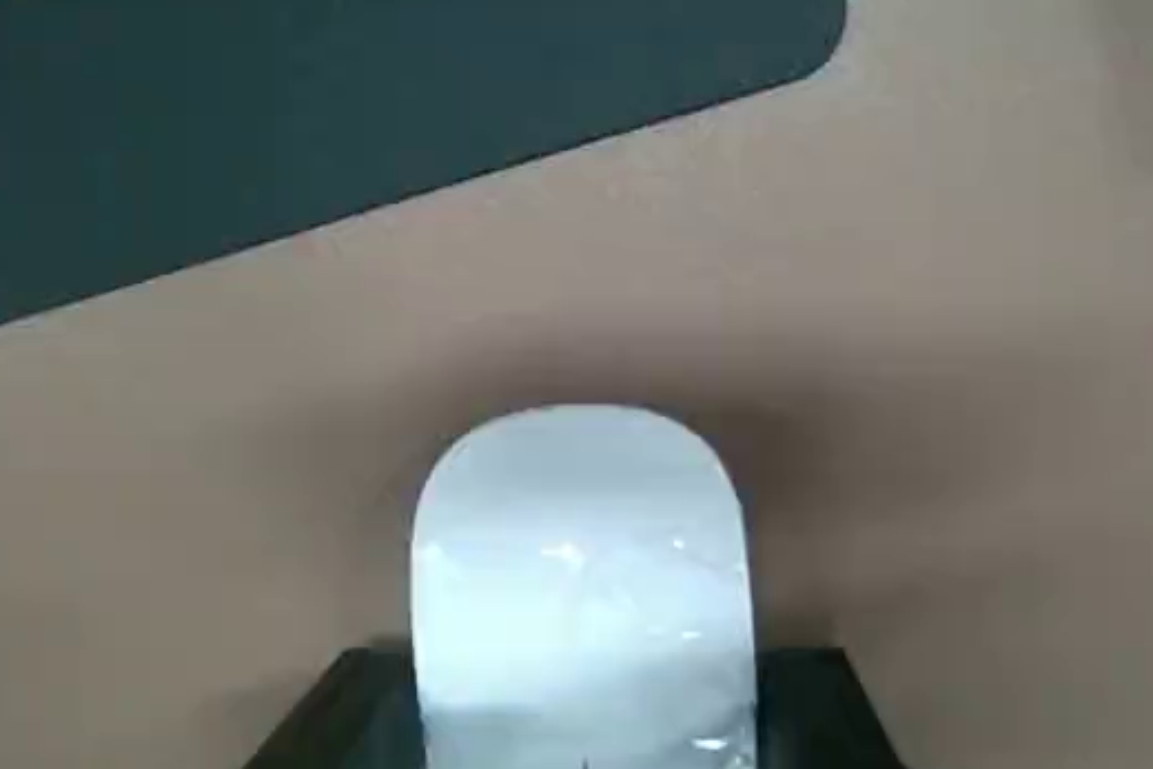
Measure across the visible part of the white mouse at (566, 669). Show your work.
Actual span ≈ 5.3 cm
Edges: (417, 672), (751, 666)
Span in the image = √((751 − 417)² + (672 − 666)²) = 334 px
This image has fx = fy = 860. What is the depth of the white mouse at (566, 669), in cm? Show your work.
Depth = focal length × actual span ÷ span in the image = 860 × 5.3 ÷ 334 = 13.6 cm
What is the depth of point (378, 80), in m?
0.151
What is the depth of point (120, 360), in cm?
16.4
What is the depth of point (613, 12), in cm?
14.7
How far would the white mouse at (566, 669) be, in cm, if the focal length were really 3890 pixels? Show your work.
Depth = focal length × actual span ÷ span in the image = 3890 × 5.3 ÷ 334 = 61.7 cm
